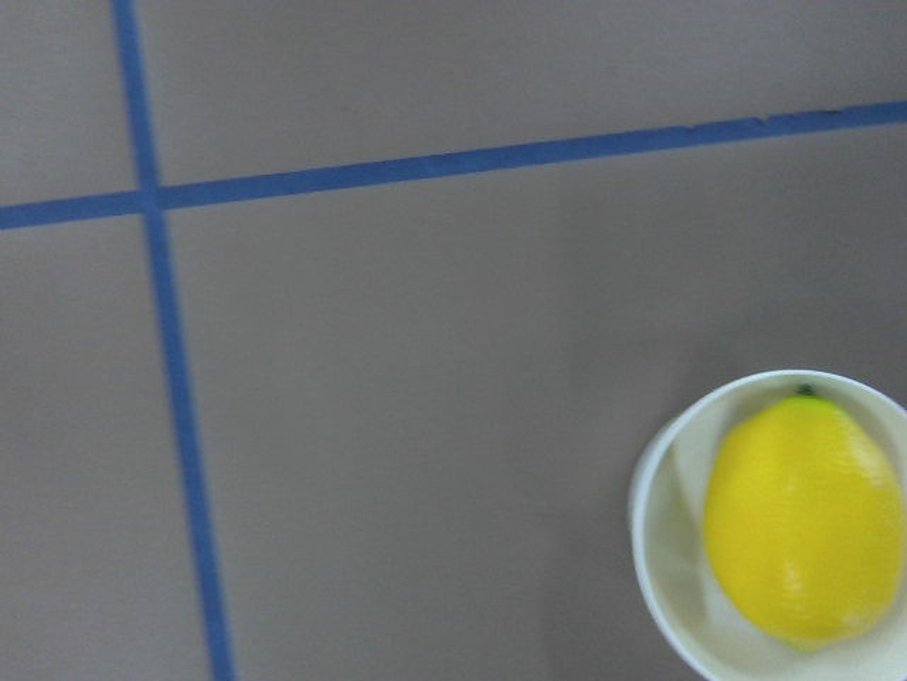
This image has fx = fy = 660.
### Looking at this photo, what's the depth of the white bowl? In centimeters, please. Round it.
26

